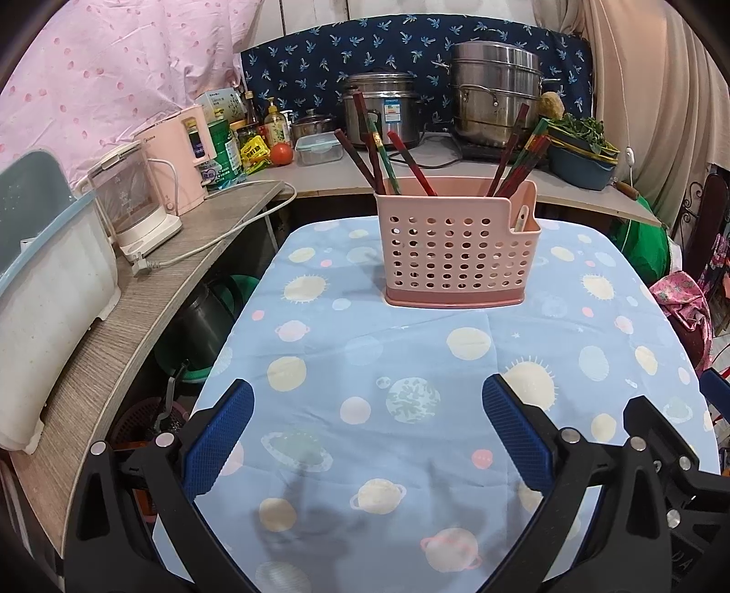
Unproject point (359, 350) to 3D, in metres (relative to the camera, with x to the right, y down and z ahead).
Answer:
(-0.007, 0.060, 0.306)

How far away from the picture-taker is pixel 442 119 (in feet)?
3.102

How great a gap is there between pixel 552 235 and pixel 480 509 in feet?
1.560

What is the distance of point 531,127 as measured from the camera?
602mm

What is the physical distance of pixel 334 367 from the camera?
293 millimetres

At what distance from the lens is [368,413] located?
249 mm

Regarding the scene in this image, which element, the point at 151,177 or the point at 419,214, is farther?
the point at 151,177

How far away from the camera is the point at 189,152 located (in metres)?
0.504

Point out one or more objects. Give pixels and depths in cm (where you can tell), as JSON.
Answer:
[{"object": "loose plug cord", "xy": [191, 255]}, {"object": "pale spoon handle", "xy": [522, 216], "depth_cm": 30.0}, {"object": "white bin", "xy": [41, 292]}, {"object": "vegetable bowl", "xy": [579, 155], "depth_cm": 49.3}, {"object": "steel steamer", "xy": [495, 91], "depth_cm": 52.6}, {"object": "wooden counter", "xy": [137, 292], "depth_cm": 32.9}]

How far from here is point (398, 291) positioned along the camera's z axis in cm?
34.4

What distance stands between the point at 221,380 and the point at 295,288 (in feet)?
0.556

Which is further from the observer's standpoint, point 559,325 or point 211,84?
point 211,84

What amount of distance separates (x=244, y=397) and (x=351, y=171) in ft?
2.192

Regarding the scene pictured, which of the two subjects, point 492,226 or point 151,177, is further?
point 151,177

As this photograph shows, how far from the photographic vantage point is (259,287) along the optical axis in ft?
1.367

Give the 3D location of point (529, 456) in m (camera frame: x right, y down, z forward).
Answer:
(0.047, 0.046, 0.060)

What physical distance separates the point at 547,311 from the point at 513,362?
102 mm

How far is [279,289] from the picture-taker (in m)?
0.404
